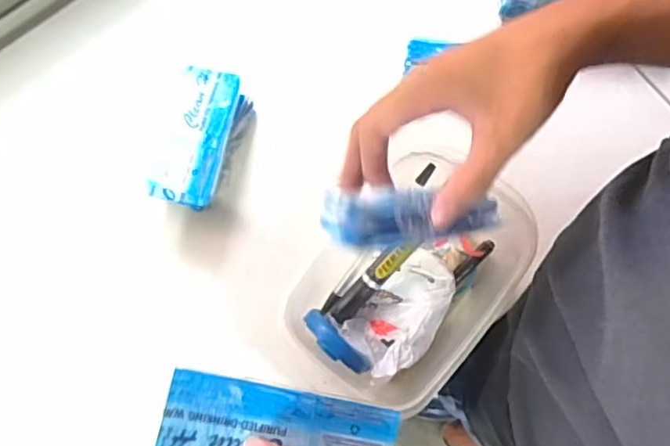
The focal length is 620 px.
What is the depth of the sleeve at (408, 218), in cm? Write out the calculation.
Edge pixels: (319, 219), (498, 216)
Physical span ≈ 9.4 cm
Span in the image = √((498 − 319)² + (219 − 216)²) = 179 px
Distance from the camera = focal length × physical span / span in the image = 620 × 9.4 / 179 = 32.6 cm
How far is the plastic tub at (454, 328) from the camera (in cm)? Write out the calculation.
Edge pixels: (501, 180), (332, 394)
Physical span ≈ 19.1 cm
Span in the image = √((501 − 332)² + (394 − 180)²) = 273 px
Distance from the camera = focal length × physical span / span in the image = 620 × 19.1 / 273 = 43.4 cm
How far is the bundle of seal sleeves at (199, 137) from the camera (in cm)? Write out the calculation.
Edge pixels: (220, 71), (165, 201)
Physical span ≈ 10.8 cm
Span in the image = √((220 − 165)² + (201 − 71)²) = 141 px
Distance from the camera = focal length × physical span / span in the image = 620 × 10.8 / 141 = 47.5 cm
